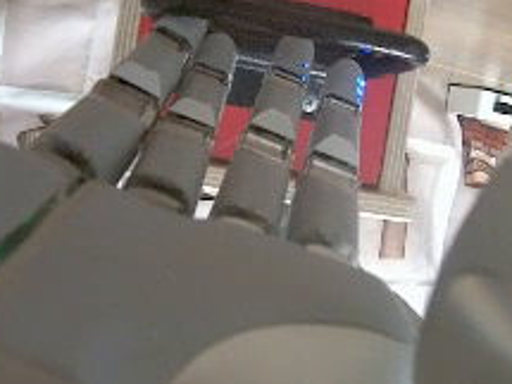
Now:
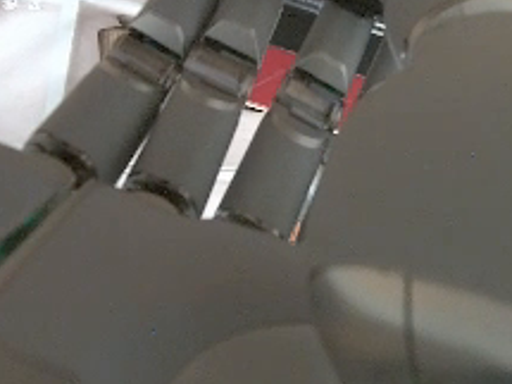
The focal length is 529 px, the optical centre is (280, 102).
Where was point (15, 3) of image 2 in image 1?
out of view
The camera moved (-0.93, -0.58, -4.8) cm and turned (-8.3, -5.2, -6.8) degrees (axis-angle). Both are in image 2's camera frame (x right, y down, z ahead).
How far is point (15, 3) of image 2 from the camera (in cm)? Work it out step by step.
In image 1: out of view, so can't triangulate
Estimated depth ≈ 62.9 cm
